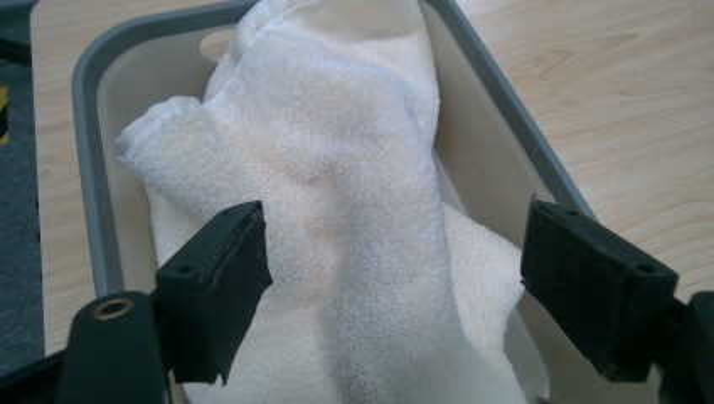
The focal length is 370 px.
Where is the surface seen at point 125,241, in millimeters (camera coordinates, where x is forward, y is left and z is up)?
(154, 98, -17)

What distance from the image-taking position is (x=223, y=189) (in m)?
0.14

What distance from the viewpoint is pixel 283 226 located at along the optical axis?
0.15 meters

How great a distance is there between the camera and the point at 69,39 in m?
0.29

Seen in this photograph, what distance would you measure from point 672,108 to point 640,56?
2.15 inches

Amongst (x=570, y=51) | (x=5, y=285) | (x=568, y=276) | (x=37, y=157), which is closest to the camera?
(x=568, y=276)

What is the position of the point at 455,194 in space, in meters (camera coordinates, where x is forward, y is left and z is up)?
(0.248, -0.066, 0.005)

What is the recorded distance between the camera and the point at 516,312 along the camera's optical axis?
221mm

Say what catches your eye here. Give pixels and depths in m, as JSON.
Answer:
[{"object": "white towel", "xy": [337, 209], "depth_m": 0.151}, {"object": "grey bin", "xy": [85, 108], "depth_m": 0.163}]

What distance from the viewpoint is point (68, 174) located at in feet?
0.81

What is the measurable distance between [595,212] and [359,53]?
0.19m

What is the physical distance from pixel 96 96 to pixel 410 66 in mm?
160

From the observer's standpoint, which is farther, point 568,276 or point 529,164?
point 529,164

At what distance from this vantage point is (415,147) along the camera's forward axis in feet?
0.48

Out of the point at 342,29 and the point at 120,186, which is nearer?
the point at 120,186

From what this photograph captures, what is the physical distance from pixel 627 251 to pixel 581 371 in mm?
148

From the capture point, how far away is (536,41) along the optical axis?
31.1cm

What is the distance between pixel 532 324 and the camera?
21.1 cm
